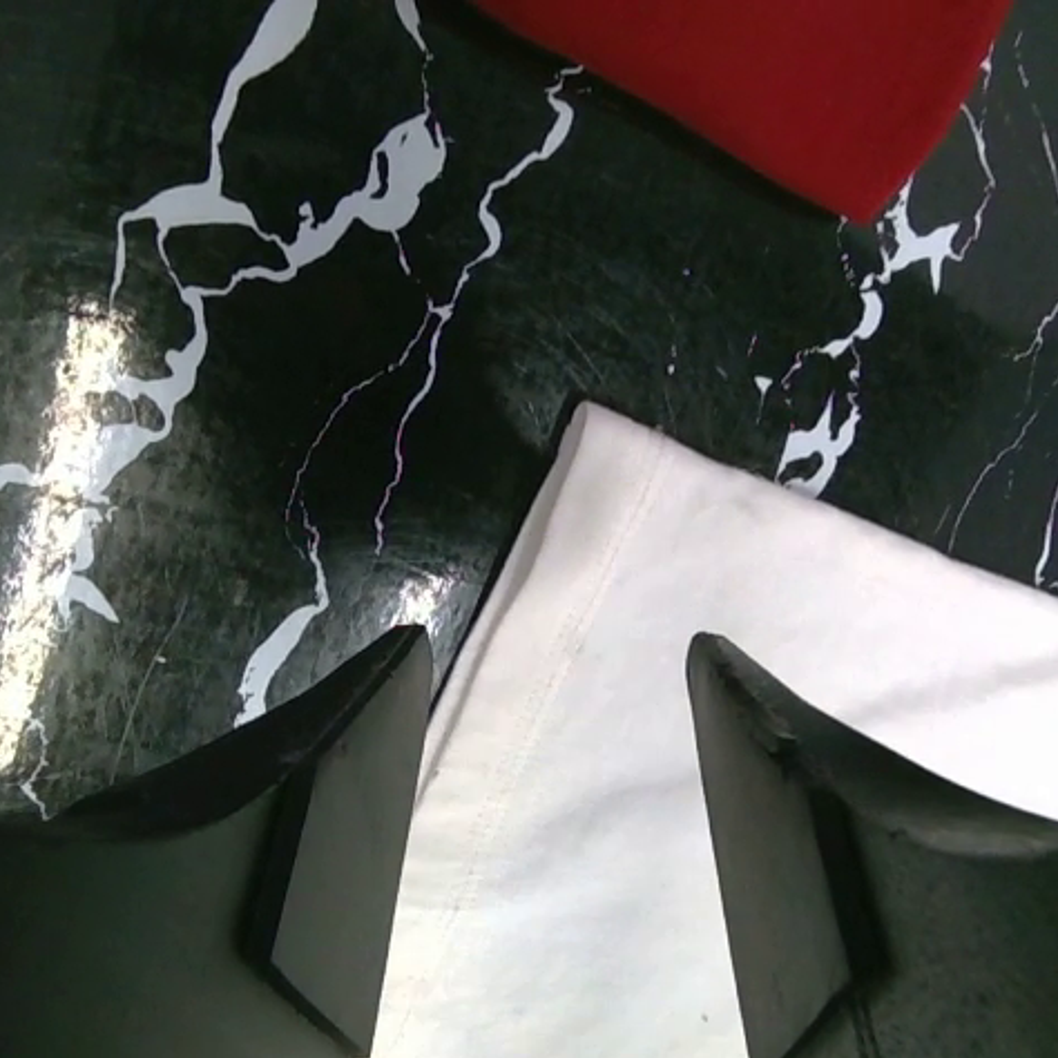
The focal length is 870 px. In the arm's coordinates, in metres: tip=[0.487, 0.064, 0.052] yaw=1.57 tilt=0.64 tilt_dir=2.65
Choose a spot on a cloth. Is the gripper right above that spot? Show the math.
Cloth: at (559, 927)
Spot straight below the gripper: (503, 584)
Gap right in the picture ≈ 0.015 m
Gap up in the picture ≈ -0.096 m
Picture right, in the arm's axes = (cos(yaw), sin(yaw)) = (cos(1.57), sin(1.57)) = (0.001, 1.000)
Picture up, in the arm's axes = (-sin(yaw), cos(yaw)) = (-1.000, 0.001)
Move = gap right · picture right + gap up · picture up = 0.015 · (0.001, 1.000) + (-0.096) · (-1.000, 0.001) = (0.096, 0.015) m
Goal = tip + move = (0.487, 0.064) + (0.096, 0.015) = (0.583, 0.079) m
Distance to move = √(0.096² + 0.015²) = 0.097 m
Lined up (within 0.02 m)? 0.097 ≥ 0.02, so no
